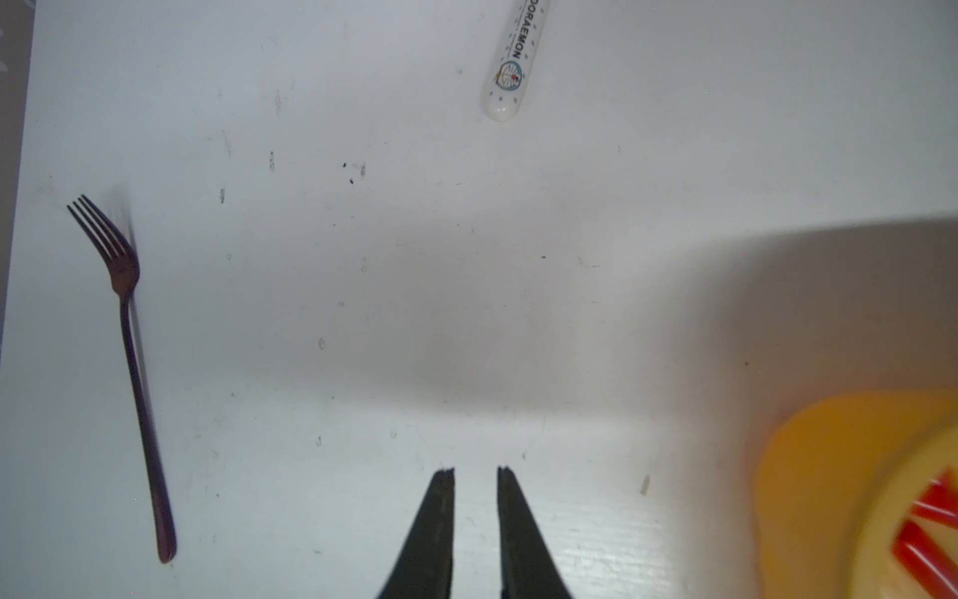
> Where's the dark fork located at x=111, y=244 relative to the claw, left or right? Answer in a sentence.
The dark fork located at x=111, y=244 is positioned to the gripper's left.
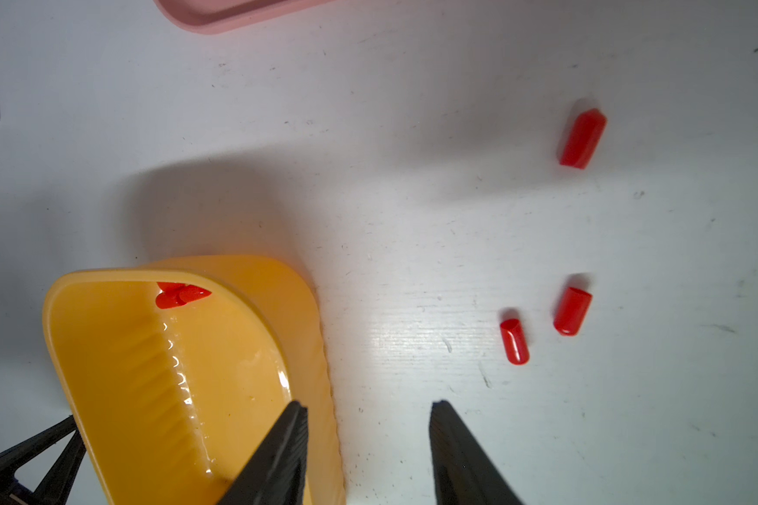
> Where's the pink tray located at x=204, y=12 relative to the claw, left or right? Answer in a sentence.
The pink tray located at x=204, y=12 is positioned to the gripper's left.
